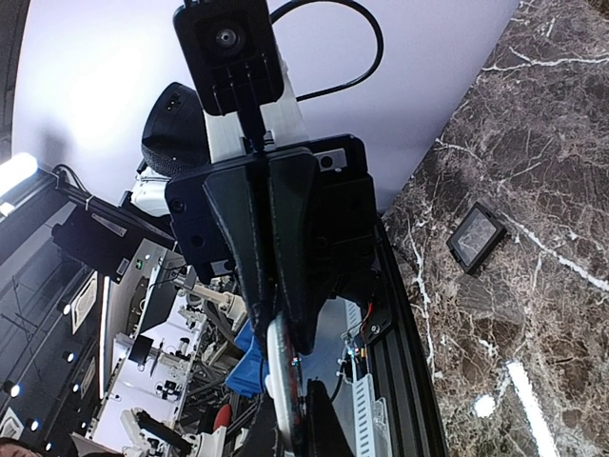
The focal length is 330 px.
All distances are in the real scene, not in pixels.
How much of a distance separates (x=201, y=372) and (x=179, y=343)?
0.616 metres

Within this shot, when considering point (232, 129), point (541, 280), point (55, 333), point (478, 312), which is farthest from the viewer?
point (55, 333)

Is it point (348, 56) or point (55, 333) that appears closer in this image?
point (348, 56)

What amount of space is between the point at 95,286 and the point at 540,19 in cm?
555.5

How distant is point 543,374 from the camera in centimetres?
20.0

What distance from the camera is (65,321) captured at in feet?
12.651

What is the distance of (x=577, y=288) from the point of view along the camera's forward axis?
0.203m

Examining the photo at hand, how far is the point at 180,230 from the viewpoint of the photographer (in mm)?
156

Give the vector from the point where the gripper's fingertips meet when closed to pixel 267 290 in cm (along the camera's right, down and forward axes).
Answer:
(-0.9, -3.4, 0.1)

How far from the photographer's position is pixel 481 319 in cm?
29.8

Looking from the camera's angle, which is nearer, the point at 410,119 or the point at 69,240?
the point at 410,119

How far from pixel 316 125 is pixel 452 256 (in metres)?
0.331

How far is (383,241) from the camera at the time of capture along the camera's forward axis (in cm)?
58.7

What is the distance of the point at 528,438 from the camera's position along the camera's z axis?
0.181 metres

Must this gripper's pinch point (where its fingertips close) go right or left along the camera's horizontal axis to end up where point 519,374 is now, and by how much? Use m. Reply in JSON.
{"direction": "right", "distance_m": 0.198}

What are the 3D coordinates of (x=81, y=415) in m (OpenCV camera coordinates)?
(-3.146, 2.731, 3.514)

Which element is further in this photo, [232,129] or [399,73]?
[399,73]

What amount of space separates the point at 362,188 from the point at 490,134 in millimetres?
363

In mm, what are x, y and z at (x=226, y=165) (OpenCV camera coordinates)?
(-32, -29, 146)

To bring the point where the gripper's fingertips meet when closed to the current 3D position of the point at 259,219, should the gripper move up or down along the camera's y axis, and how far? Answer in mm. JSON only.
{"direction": "up", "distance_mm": 55}

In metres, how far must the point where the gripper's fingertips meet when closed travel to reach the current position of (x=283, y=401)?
0.023

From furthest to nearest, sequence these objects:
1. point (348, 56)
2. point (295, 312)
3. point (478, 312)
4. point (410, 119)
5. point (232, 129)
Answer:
point (410, 119), point (348, 56), point (478, 312), point (232, 129), point (295, 312)

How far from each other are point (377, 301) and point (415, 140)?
300mm

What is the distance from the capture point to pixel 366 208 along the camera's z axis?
0.523ft

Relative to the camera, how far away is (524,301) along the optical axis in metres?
0.254

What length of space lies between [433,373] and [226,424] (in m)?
2.423

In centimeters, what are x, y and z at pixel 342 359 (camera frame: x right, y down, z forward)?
(8.0, 22.5, 52.9)
